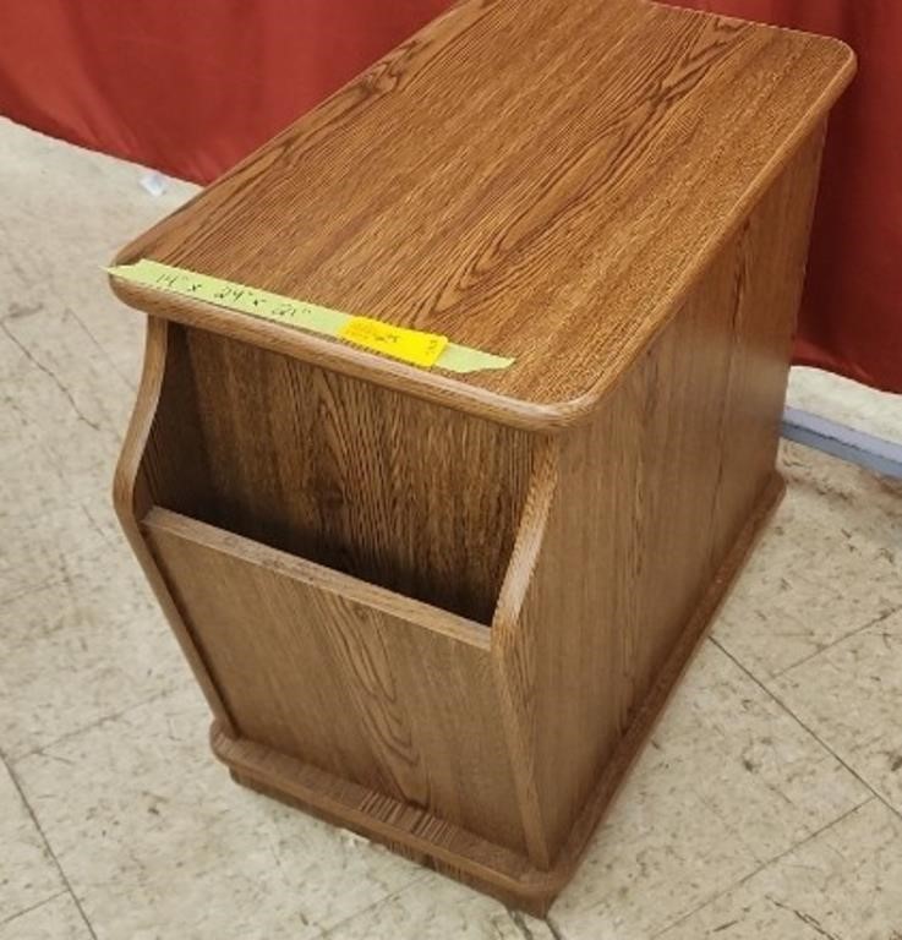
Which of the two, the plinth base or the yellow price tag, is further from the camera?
Looks like the plinth base.
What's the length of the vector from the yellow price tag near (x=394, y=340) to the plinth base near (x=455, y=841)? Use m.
Around 0.53 m, point to point.
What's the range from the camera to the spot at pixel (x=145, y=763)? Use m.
Close to 1.98 m.
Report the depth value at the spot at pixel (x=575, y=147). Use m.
About 1.70 m from the camera.
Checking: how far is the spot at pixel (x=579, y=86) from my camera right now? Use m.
That's 1.78 m.
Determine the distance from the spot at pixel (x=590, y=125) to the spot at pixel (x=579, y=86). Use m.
Roughly 0.07 m.
